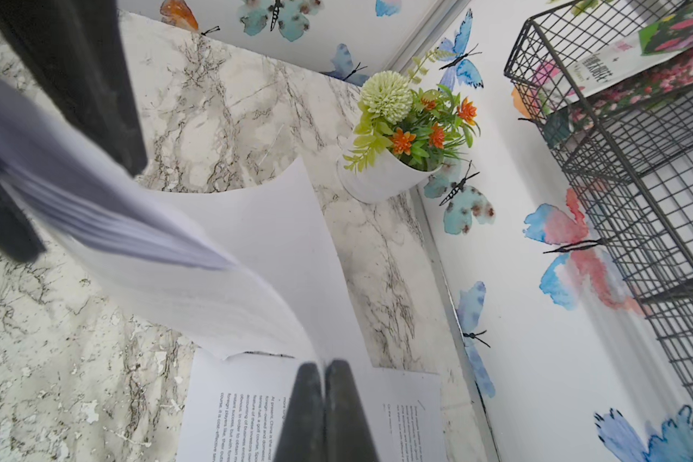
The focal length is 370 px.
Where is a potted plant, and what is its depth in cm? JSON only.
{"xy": [414, 128], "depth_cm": 46.2}
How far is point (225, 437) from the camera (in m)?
0.32
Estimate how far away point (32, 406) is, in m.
0.28
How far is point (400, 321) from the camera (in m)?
0.47
